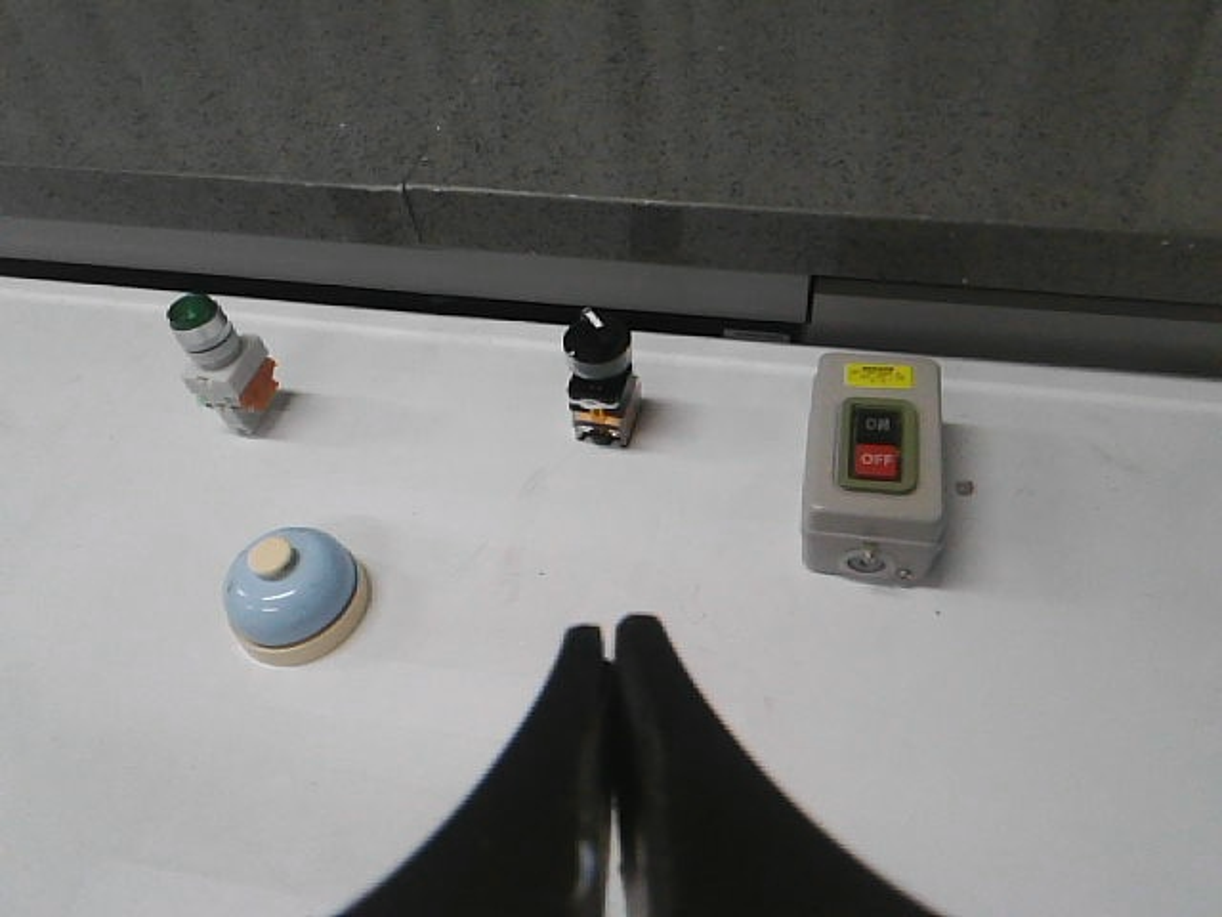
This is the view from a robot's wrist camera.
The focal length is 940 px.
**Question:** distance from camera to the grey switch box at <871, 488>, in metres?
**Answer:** 0.404 metres or so.

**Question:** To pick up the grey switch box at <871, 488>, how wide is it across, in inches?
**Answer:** Roughly 2.3 inches.

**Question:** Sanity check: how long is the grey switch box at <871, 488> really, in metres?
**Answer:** I'd say 0.108 metres.

